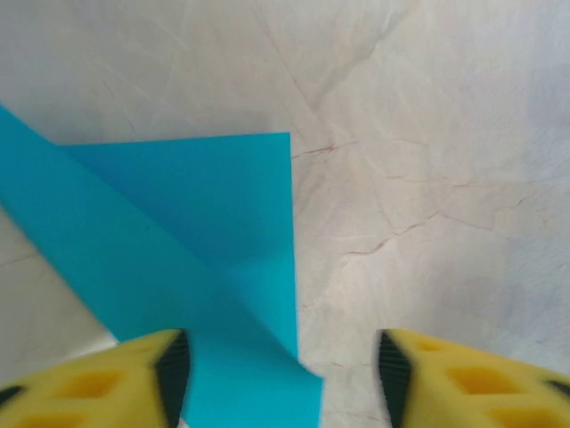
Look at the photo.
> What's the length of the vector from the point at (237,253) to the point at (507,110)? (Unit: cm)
18.7 cm.
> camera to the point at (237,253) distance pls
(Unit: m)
0.117 m.
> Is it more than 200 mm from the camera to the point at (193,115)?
No.
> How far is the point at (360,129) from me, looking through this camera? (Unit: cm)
14.1 cm.
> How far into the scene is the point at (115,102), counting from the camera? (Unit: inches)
3.6 in.
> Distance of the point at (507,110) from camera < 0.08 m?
No.
